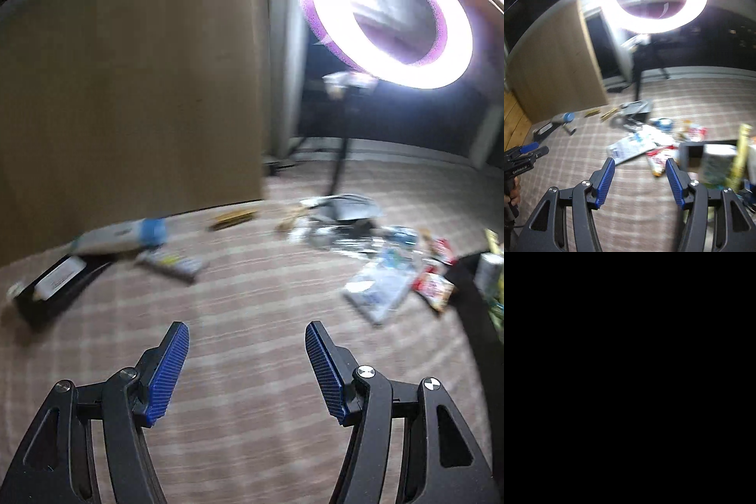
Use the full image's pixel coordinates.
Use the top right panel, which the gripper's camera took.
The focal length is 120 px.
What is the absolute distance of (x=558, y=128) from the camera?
0.427 meters

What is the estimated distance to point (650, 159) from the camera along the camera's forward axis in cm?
24.7

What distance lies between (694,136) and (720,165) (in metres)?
0.112

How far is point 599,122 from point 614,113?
0.058 metres

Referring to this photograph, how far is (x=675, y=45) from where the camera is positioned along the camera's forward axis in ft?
1.186

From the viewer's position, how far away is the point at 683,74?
1.346 feet

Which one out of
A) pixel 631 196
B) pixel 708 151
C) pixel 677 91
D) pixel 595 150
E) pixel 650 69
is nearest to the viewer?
pixel 708 151

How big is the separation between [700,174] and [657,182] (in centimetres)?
8.6

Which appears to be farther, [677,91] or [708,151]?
[677,91]

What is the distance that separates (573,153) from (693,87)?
17.43 inches

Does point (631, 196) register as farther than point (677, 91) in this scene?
No

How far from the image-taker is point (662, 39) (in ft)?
1.158

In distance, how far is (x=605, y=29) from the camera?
0.303 metres

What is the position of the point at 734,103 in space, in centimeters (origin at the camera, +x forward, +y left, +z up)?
(26.5, -32.7, 7.4)

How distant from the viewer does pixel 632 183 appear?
0.226 meters

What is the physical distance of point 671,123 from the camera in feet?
0.944

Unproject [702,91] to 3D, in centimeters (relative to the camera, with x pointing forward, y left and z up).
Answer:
(33.4, -23.9, 11.9)
